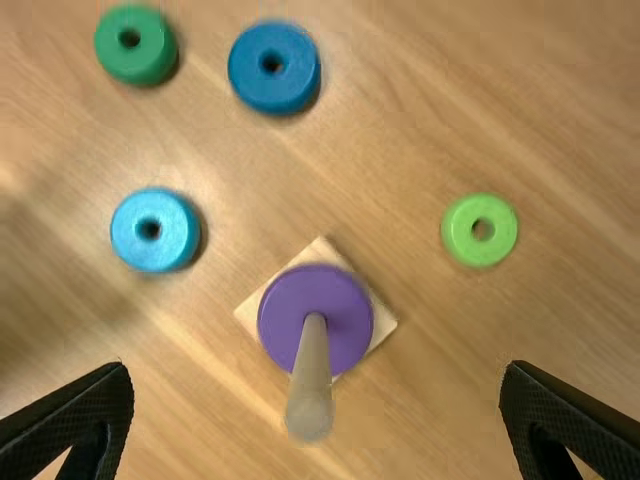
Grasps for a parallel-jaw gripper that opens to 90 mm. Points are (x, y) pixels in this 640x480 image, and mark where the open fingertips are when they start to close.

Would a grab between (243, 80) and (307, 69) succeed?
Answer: No

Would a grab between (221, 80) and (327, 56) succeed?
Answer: Yes

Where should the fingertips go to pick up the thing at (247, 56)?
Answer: [[218, 88], [332, 61]]

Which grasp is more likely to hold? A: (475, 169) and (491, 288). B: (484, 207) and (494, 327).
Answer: A

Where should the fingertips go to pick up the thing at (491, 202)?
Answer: [[468, 182], [477, 278]]

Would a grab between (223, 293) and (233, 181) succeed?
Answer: No

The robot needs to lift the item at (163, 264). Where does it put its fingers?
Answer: [[156, 285], [165, 177]]

